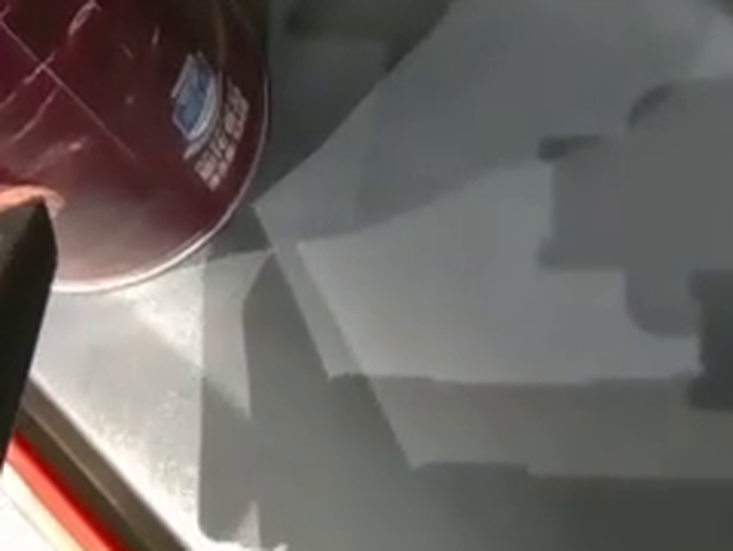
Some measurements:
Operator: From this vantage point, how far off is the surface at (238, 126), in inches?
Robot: About 7.2 in.
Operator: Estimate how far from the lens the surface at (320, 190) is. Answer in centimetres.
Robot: 19.6 cm or so.
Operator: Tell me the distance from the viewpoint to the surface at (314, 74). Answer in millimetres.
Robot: Maybe 200 mm.
